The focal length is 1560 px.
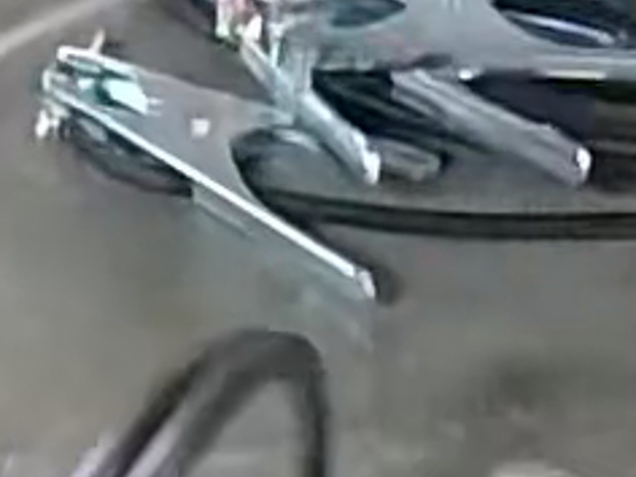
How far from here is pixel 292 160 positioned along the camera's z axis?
1.792 feet

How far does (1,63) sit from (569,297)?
0.217 m

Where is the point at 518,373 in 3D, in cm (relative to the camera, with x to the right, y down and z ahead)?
(6.7, 4.5, 51.9)

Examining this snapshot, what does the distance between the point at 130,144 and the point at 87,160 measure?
0.021 meters

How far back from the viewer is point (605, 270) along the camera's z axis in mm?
526

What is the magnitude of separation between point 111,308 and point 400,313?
98mm

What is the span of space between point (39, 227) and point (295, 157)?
0.091 m

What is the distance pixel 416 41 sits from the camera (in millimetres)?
498

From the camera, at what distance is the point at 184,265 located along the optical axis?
1.754 ft

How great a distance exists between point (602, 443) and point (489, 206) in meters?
0.090

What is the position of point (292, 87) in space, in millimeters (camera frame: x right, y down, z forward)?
(-8, -49, 502)

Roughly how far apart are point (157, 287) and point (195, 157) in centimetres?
4.6

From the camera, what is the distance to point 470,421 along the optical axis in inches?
20.34

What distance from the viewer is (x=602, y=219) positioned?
535 millimetres

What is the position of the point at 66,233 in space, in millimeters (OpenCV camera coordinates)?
(-87, -2, 541)

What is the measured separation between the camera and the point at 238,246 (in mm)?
537

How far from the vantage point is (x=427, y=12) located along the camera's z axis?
497 millimetres

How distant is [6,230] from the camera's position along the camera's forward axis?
542 mm
